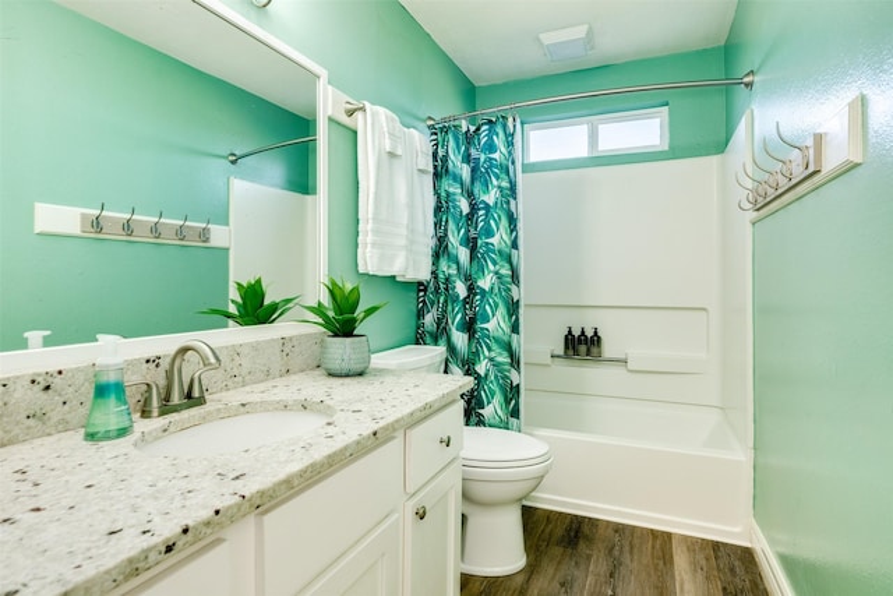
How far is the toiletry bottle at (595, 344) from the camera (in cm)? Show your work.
Opposite edges: (595, 327), (595, 357)
True size: about 19.5 cm
Size in pixels = 357 - 327 = 30 px
Focal length: about 460 px
Depth = focal length * true size / size in pixels = 460 * 19.5 / 30 = 299.0 cm
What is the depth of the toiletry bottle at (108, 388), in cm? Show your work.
Opposite edges: (120, 336), (105, 441)
True size: about 19.5 cm
Size in pixels = sqrt((120 - 105)^2 + (441 - 336)^2) = 106 px
Depth = focal length * true size / size in pixels = 460 * 19.5 / 106 = 84.6 cm
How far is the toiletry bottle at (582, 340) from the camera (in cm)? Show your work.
Opposite edges: (582, 327), (582, 357)
True size: about 19.1 cm
Size in pixels = 357 - 327 = 30 px
Depth = focal length * true size / size in pixels = 460 * 19.1 / 30 = 292.9 cm
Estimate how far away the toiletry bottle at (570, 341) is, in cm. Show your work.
Opposite edges: (569, 326), (569, 356)
True size: about 19.5 cm
Size in pixels = 356 - 326 = 30 px
Depth = focal length * true size / size in pixels = 460 * 19.5 / 30 = 299.0 cm
